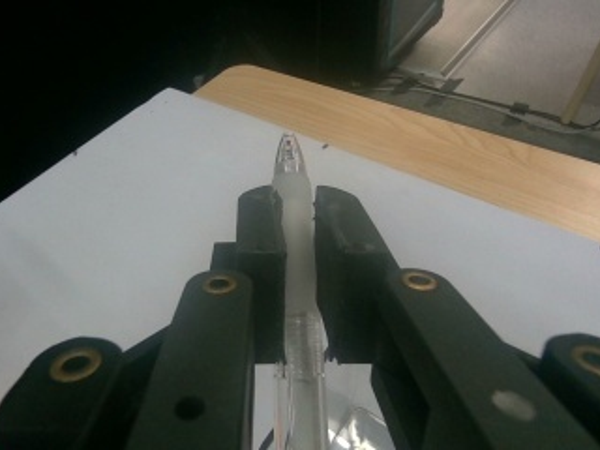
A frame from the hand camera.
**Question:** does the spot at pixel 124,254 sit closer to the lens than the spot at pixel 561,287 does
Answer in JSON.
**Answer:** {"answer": false}

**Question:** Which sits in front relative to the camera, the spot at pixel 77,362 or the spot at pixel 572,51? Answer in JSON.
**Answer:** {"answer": "spot at pixel 77,362"}

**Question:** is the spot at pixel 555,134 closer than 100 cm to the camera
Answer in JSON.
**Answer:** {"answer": false}

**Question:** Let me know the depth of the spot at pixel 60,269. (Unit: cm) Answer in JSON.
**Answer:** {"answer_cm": 28.0}

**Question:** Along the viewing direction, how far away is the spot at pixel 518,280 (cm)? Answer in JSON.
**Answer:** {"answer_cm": 25.1}

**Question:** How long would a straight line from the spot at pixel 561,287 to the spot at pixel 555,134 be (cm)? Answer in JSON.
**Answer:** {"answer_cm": 133.3}

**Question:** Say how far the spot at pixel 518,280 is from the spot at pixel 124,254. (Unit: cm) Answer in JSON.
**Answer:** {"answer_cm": 25.8}

